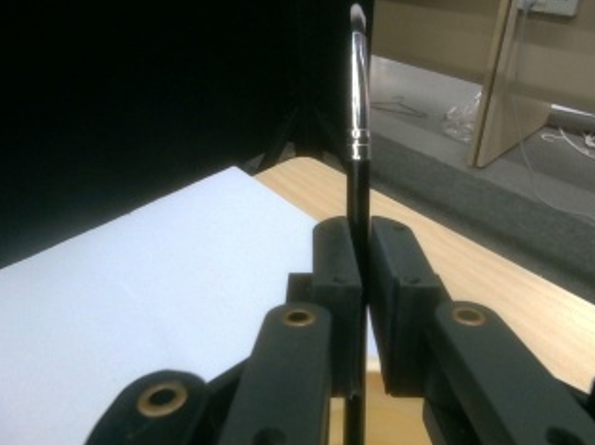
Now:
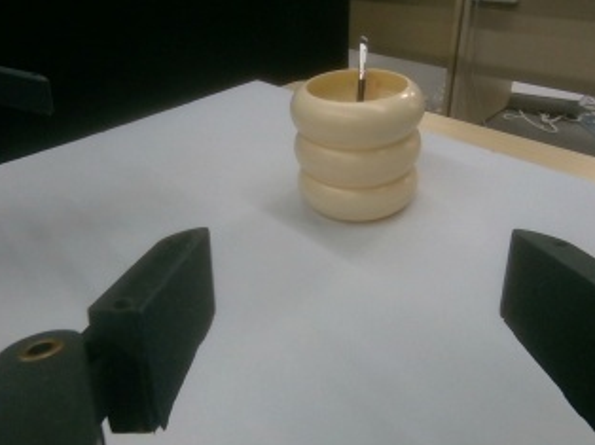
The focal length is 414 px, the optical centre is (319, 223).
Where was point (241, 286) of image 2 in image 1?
out of view
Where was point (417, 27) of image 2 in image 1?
[451, 36]
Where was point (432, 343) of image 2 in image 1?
out of view
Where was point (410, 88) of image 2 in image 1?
out of view
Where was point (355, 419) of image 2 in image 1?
out of view
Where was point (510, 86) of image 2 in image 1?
[551, 101]
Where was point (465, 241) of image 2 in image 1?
out of view
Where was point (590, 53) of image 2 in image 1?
out of view
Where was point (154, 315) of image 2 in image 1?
on the gripper
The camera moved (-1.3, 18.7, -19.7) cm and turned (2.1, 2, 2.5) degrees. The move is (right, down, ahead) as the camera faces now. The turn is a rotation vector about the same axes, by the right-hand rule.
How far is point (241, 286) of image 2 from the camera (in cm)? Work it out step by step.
In image 1: out of view, so can't triangulate
Depth by eye ≈ 28.9 cm
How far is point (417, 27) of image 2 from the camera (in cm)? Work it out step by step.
In image 1: (451, 36)
Lens distortion: small
With the camera's turn undone = (451, 36) rotated by (-2.1, -2, -2.5) degrees = (426, 51)
Disparity in y = 51 - 27 = 24 px
Pixels from centre = 51 - 223 = -172 px
Depth = (focal length · move down - pixels from centre · move ahead) / disparity = (414 · 18.7 - (-172) · (-19.7)) / 24 = (7741.8 - 3388.4) / 24 = 4353.4 / 24 = 181.4 cm
